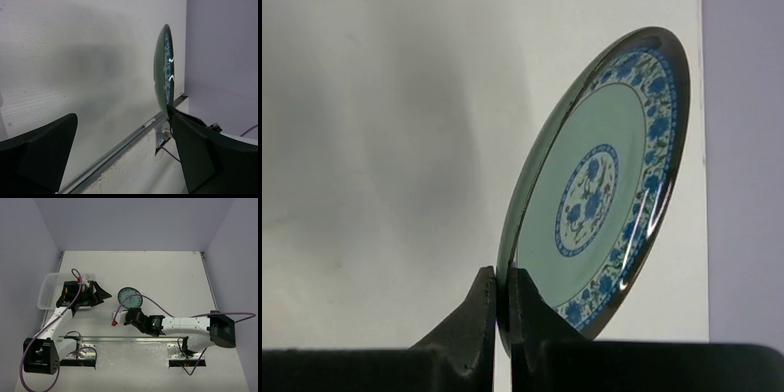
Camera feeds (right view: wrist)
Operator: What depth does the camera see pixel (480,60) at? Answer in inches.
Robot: 12.2 inches.
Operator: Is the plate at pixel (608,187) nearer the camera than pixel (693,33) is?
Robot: Yep.
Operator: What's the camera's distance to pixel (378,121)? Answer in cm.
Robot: 25.3 centimeters.
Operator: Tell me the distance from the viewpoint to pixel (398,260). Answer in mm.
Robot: 270 millimeters.
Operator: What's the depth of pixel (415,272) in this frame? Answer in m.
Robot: 0.280 meters.
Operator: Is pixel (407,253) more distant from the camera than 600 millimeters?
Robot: Nope.
